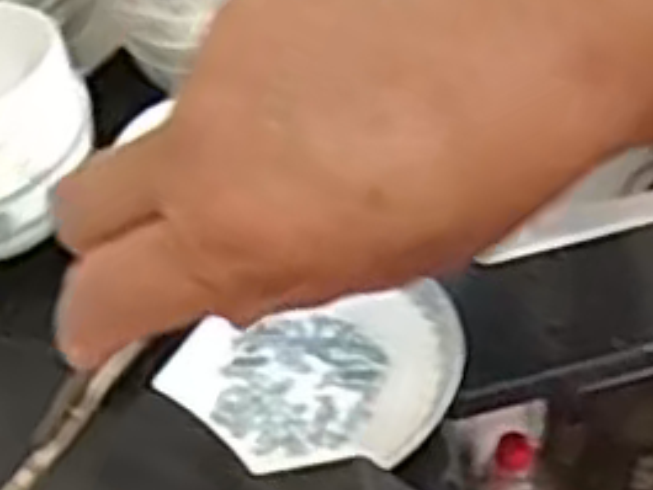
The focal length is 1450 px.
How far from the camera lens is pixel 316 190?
12.07 inches

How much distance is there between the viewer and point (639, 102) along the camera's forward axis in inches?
12.22

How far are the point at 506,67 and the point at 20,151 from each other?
22.08 inches

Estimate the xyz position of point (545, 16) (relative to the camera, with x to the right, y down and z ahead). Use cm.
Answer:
(4.7, -4.9, 31.1)

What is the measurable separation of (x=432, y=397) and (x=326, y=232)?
17.60 inches

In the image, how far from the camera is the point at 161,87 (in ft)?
3.06

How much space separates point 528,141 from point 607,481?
4.427ft

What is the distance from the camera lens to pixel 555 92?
30.7cm

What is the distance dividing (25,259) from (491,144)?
0.59 metres

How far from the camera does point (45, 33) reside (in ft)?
2.89

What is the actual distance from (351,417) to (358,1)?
0.45 meters

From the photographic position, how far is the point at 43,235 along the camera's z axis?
2.756 ft

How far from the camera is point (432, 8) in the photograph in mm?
315

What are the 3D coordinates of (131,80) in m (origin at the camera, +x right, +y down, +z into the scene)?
(-0.120, -0.103, 0.932)

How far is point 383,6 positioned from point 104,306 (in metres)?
0.09

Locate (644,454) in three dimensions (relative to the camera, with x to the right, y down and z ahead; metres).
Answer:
(0.344, 0.227, 1.546)

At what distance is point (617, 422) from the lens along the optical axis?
1.53 m

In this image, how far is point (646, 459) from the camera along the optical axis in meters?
1.54
